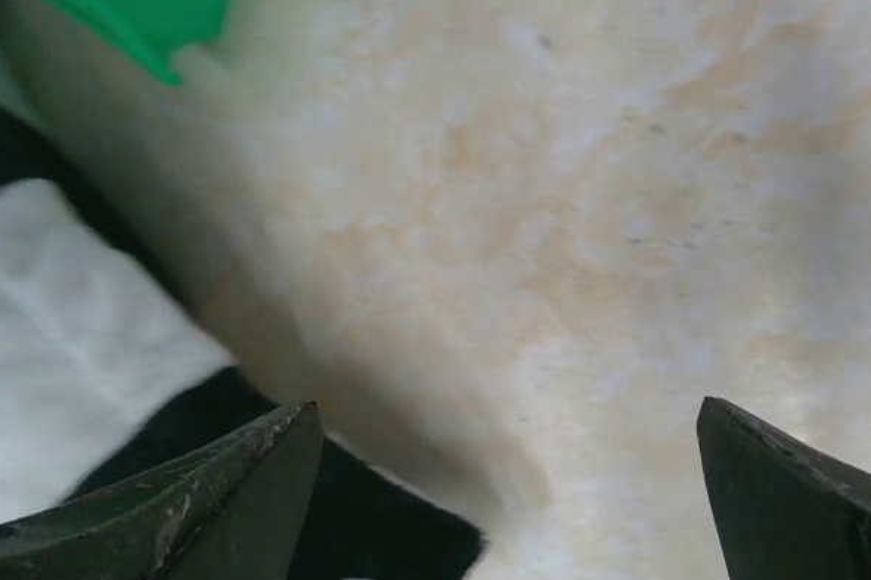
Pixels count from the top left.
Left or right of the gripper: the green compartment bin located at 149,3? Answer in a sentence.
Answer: The green compartment bin located at 149,3 lies to the gripper's left.
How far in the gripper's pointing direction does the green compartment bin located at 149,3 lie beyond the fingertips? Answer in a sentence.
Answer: Projected onto the approach axis, the distance from the fingertips to the green compartment bin located at 149,3 comes to 0.215 metres.
